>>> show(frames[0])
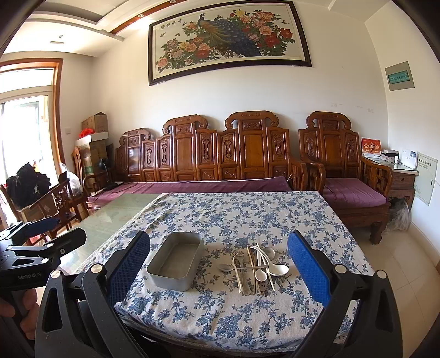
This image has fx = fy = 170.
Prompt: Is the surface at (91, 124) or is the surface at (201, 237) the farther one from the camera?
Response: the surface at (91, 124)

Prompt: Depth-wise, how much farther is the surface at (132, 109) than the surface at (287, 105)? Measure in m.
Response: 0.360 m

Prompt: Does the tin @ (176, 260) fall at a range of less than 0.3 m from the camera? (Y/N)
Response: N

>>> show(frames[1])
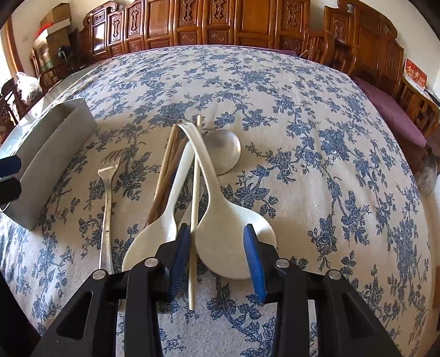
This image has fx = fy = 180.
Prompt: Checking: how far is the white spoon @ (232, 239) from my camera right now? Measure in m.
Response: 0.124 m

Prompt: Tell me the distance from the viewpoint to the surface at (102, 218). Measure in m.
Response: 0.141 m

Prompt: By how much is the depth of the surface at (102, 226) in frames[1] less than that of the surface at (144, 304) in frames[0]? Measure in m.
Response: 0.191 m

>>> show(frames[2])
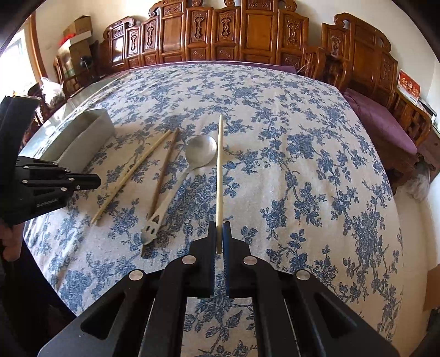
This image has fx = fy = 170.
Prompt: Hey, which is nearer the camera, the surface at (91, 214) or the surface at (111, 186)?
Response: the surface at (91, 214)

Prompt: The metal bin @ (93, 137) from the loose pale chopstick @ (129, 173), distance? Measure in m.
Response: 0.126 m

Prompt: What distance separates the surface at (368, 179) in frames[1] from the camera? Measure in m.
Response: 0.166 m

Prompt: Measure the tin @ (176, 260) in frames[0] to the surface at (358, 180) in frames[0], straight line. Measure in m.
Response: 1.653 m

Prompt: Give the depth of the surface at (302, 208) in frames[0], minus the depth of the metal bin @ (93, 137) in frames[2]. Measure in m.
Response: 0.488 m

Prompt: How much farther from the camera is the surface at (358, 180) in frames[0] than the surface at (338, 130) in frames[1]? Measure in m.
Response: 0.985 m

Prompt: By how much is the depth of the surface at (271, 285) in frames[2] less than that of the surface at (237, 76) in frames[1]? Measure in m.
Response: 0.252 m

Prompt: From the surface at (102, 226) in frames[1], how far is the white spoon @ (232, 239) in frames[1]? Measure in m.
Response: 0.121 m

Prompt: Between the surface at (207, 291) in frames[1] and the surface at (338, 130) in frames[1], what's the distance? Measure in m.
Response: 0.268 m

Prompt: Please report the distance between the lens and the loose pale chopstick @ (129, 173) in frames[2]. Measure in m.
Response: 0.217 m

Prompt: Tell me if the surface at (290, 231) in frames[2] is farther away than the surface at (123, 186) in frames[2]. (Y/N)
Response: N

